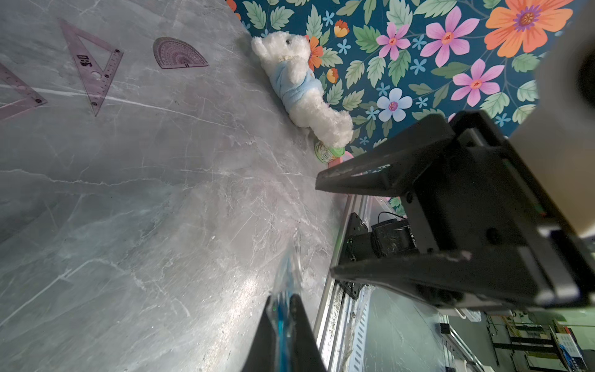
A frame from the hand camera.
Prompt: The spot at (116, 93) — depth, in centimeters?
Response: The spot at (116, 93) sits about 28.4 centimeters away.

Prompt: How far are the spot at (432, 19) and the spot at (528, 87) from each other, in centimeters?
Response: I'd say 25.9 centimeters.

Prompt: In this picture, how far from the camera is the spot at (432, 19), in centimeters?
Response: The spot at (432, 19) sits about 45.8 centimeters away.

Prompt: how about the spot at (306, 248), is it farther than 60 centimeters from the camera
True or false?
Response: false

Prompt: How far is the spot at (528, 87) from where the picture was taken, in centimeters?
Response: 46.4 centimeters, roughly.

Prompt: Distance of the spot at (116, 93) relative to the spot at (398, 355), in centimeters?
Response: Estimated: 71.6 centimeters.

